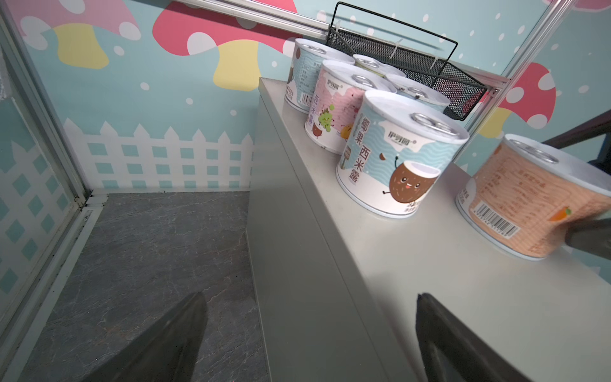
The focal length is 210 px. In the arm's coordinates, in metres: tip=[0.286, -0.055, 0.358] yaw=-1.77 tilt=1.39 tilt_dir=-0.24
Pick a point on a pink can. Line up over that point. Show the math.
Pink can: pixel (344, 81)
Going straight down, the gripper lands: below the picture
Gap right in the picture ≈ 0.018 m
Gap up in the picture ≈ 0.143 m
Picture right, in the arm's axes = (cos(yaw), sin(yaw)) = (cos(-1.77), sin(-1.77)) = (-0.198, -0.980)
Picture up, in the arm's axes = (-sin(yaw), cos(yaw)) = (0.980, -0.198)
Move = gap right × picture right + gap up × picture up = 0.018 × (-0.198, -0.980) + 0.143 × (0.980, -0.198) = (0.137, -0.046) m
New position = tip + move = (0.286, -0.055) + (0.137, -0.046) = (0.423, -0.101) m
Length of the move = √(0.137² + (-0.046)²) = 0.145 m
Lined up before the move (within 0.02 m)? 0.145 ≥ 0.02, so no
